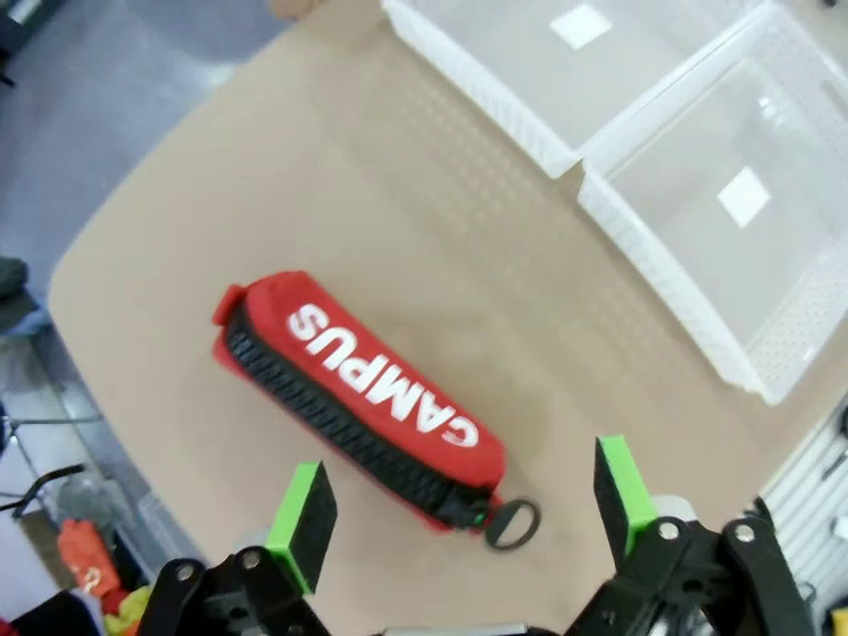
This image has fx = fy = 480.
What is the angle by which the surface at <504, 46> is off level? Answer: approx. 1 deg
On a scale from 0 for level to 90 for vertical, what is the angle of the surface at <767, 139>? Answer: approx. 0 deg
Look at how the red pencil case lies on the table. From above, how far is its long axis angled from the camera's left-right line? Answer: approx. 40 deg
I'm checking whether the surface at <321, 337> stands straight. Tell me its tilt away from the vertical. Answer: approx. 33 deg
